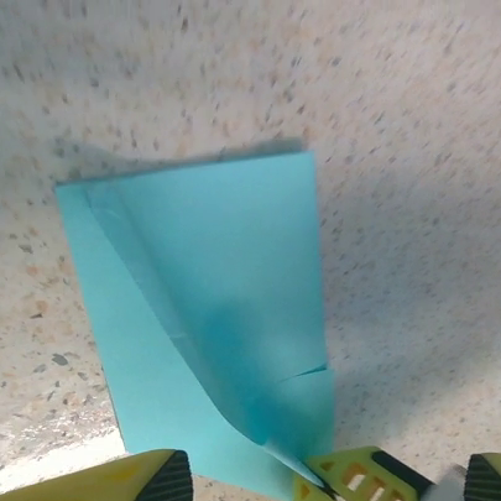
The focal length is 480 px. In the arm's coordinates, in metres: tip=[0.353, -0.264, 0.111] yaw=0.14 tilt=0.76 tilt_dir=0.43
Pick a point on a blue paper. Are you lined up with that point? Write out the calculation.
Blue paper: at (199, 265)
Where the gripper would land if it went straight down: (135, 336)
Offset right in the image ~ 0.026 m
Offset up in the image ~ 0.022 m
Image right, in the arm's axes = (cos(yaw), sin(yaw)) = (cos(0.14), sin(0.14)) = (0.990, 0.140)
Image up, in the arm's axes = (-sin(yaw), cos(yaw)) = (-0.140, 0.990)
Move = offset right * image right + offset up * image up = 0.026 * (0.990, 0.140) + 0.022 * (-0.140, 0.990) = (0.023, 0.025) m
Target = tip + move = (0.353, -0.264) + (0.023, 0.025) = (0.376, -0.239) m
Distance to move = sqrt(0.023**2 + 0.025**2) = 0.034 m
Lined up (within 0.02 m)? 0.034 >= 0.02, so no
